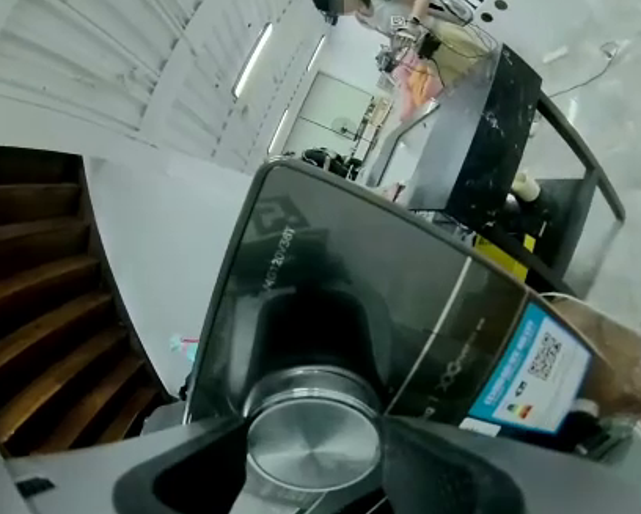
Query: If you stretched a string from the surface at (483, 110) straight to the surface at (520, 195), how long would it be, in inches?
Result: Estimated: 19.5 in.
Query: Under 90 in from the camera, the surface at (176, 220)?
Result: Yes.
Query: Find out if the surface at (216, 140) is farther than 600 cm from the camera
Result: No.
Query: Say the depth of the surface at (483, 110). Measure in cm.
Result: Approximately 45.7 cm.
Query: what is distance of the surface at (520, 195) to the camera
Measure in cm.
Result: Somewhere near 75.6 cm.
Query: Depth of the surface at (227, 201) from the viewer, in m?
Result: Somewhere near 1.537 m.
